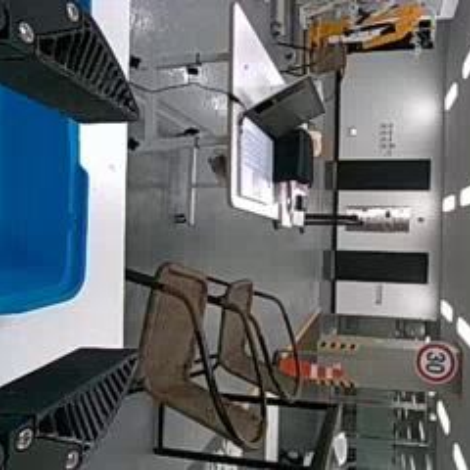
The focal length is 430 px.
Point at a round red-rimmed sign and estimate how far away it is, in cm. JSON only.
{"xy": [437, 357], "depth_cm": 468.2}
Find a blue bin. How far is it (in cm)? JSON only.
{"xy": [12, 175], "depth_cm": 39.2}
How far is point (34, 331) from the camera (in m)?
0.440
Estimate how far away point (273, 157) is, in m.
1.601
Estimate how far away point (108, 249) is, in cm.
56.1
